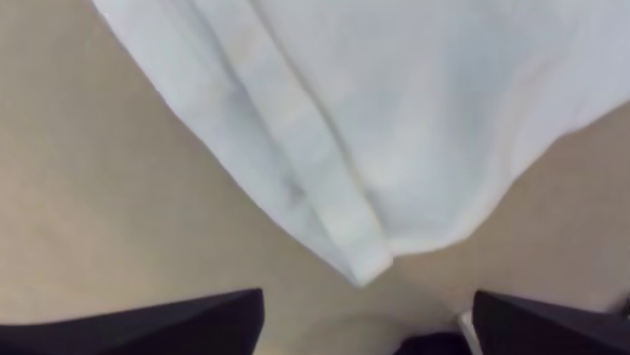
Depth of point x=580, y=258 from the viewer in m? 0.224
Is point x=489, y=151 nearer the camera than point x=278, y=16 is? No
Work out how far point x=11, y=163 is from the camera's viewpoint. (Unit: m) 0.162
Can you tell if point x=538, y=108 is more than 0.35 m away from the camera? No
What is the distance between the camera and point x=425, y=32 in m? 0.154
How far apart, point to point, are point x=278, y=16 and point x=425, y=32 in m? 0.057
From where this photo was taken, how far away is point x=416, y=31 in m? 0.154
